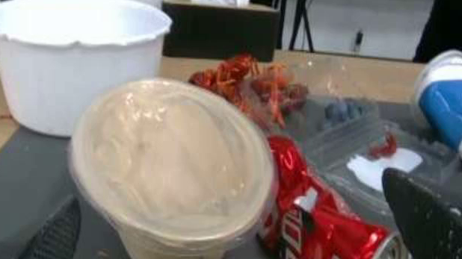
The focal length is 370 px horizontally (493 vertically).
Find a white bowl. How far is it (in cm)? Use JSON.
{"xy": [65, 48], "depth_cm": 36.3}
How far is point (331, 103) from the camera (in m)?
0.501
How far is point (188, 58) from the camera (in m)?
0.708
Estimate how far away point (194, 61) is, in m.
0.696
